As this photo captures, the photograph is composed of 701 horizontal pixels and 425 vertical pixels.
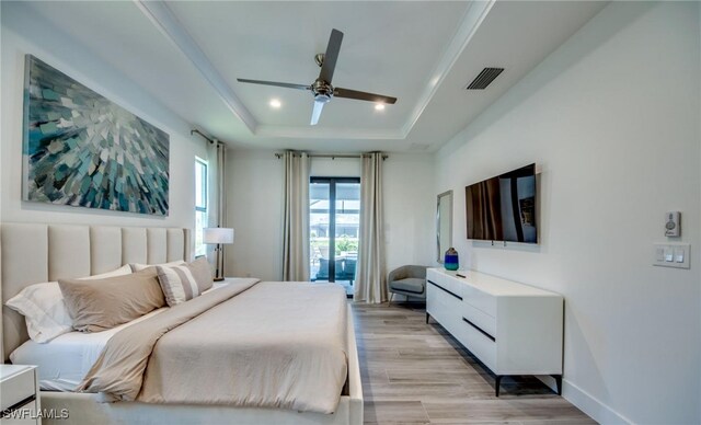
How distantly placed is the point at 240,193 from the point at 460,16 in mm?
4338

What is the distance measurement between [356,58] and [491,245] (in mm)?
2453

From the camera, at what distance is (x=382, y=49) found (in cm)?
256

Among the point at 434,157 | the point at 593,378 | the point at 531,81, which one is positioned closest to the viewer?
the point at 593,378

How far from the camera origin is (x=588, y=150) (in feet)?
6.70

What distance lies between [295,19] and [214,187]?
3068mm

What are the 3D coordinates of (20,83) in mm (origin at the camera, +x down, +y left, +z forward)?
(-803, 2059, 1816)

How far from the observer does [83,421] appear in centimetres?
164

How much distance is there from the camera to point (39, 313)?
5.62 feet

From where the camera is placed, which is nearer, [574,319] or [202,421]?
[202,421]

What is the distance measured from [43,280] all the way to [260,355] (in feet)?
4.90

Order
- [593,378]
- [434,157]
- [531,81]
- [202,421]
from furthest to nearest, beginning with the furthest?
[434,157], [531,81], [593,378], [202,421]

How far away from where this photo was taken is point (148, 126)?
3021 mm

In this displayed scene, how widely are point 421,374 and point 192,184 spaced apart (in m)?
3.61

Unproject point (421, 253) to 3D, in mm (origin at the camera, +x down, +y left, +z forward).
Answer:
(751, -1292, 5328)

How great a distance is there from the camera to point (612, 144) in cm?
187

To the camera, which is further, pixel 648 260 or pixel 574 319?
pixel 574 319

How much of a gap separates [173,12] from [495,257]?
12.0 feet

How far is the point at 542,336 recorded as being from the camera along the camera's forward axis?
2.23 meters

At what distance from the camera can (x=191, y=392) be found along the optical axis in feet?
5.25

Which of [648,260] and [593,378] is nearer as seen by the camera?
[648,260]

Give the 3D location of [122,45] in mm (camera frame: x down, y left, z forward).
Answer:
(-1290, 1764, 2250)

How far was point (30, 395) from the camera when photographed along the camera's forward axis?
1412 mm
